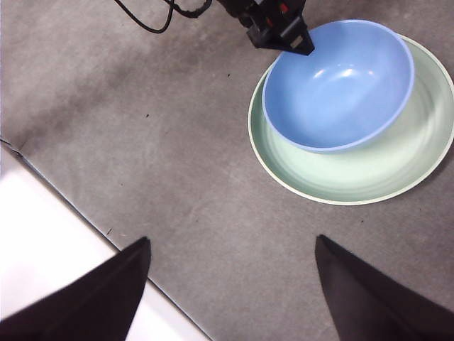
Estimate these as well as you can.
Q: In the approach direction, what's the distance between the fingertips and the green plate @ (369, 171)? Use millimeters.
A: around 196 millimeters
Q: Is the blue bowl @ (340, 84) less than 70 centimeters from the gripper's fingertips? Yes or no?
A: yes
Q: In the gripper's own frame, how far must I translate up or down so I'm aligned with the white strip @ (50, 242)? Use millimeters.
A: 165 millimeters down
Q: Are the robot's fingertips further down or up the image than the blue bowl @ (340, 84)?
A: down
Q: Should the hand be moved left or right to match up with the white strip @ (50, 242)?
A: left
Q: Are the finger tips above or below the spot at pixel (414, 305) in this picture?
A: above
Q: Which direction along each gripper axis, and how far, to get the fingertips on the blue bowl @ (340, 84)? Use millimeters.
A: 122 millimeters right, 30 millimeters up, 270 millimeters forward
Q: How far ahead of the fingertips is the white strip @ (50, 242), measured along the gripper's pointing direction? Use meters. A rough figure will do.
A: around 0.25 meters
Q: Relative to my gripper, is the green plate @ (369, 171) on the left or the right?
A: right
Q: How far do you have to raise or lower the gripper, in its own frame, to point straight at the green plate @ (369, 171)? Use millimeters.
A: 47 millimeters down
